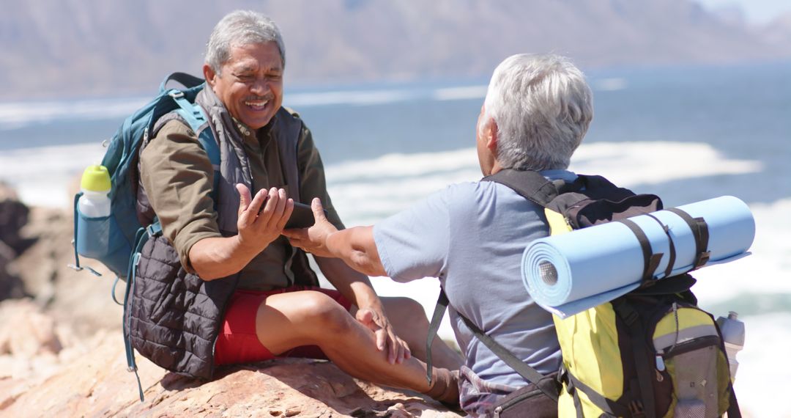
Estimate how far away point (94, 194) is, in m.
3.22
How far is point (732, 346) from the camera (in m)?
2.34
